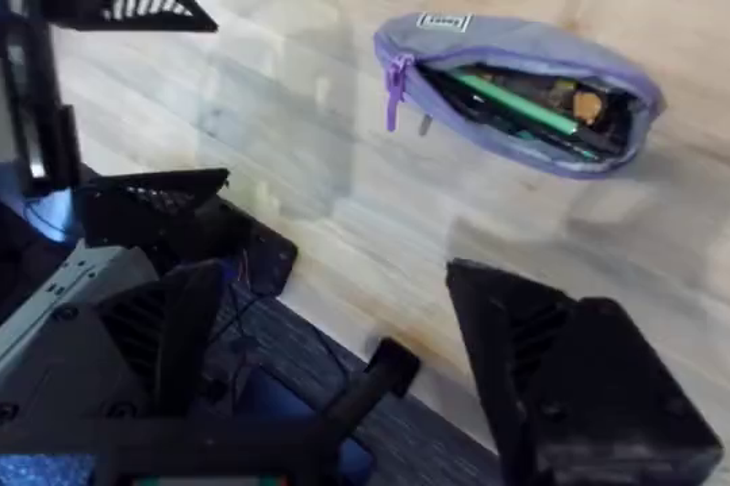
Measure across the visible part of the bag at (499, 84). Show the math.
Physical size ≈ 20.0 cm
Edges: (376, 52), (649, 125)
Size in pixels = √((649 − 376)² + (125 − 52)²) = 283 px
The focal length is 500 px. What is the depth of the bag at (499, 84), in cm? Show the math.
Distance from the camera = focal length × physical size ÷ size in pixels = 500 × 20.0 ÷ 283 = 35.3 cm
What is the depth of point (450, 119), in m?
0.349
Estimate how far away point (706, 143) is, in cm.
35.8
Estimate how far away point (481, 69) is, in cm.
37.8
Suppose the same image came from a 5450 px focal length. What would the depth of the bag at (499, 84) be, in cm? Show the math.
Distance from the camera = focal length × physical size ÷ size in pixels = 5450 × 20.0 ÷ 283 = 385.2 cm
